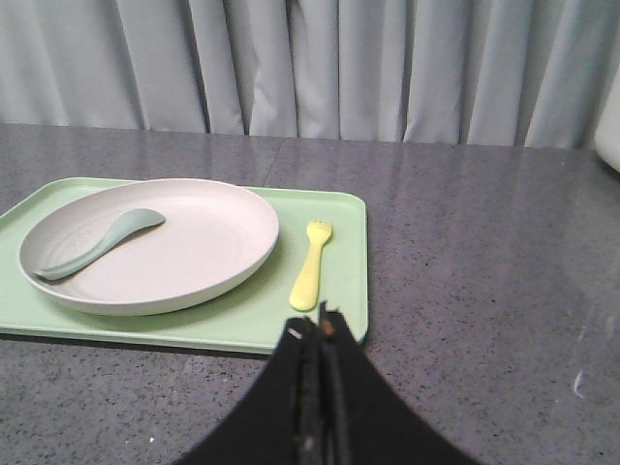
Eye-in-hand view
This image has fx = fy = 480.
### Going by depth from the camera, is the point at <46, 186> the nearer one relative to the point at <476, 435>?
No.

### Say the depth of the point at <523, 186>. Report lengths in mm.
618 mm.

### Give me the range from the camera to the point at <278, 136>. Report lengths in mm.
792 mm.

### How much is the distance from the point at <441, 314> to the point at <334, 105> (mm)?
463 mm.

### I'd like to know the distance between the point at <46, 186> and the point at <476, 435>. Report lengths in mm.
526 mm.

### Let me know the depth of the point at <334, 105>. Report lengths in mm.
765 mm.

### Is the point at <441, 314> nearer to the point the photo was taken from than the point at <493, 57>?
Yes.

